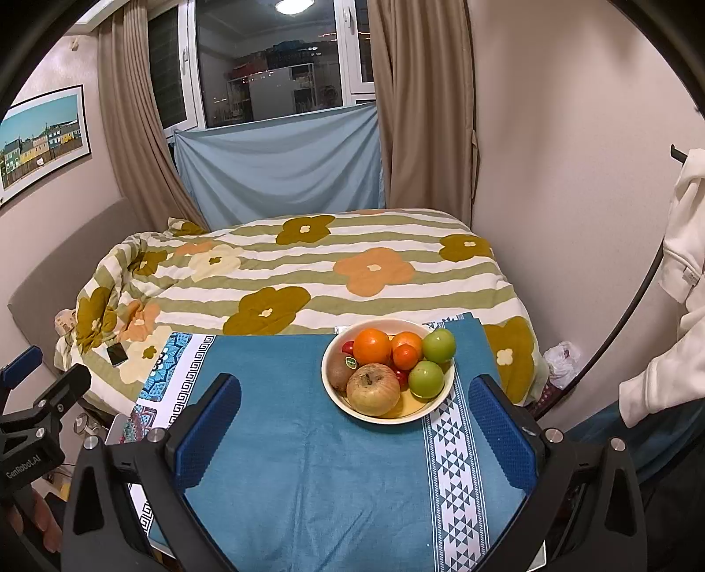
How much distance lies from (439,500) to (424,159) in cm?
147.2

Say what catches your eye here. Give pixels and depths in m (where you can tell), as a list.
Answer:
- blue cloth (309, 440): 0.340 m
- flowered blanket (287, 273): 0.993 m
- kiwi (342, 372): 0.378 m
- white garment (681, 265)
- yellow-brown apple (373, 389): 0.326 m

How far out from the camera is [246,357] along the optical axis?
46.9 cm

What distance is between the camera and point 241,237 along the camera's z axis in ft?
4.063

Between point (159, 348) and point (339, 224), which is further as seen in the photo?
point (339, 224)

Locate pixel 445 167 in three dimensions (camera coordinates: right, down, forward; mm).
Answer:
(519, -755, 1334)

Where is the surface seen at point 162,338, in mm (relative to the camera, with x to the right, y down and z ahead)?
(-672, 130, 778)

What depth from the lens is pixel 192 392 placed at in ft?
1.324

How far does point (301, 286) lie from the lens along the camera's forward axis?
0.918 metres

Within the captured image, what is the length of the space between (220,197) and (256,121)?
54.8 cm

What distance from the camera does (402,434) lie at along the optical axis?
0.339 m

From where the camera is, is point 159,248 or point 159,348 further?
point 159,248

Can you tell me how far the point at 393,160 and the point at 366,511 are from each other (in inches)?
57.91

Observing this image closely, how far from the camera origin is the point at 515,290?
3.430 feet

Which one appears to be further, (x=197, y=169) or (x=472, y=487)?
(x=197, y=169)

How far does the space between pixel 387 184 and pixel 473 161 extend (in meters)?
0.507

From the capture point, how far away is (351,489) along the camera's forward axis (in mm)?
283

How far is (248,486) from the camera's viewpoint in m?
0.283
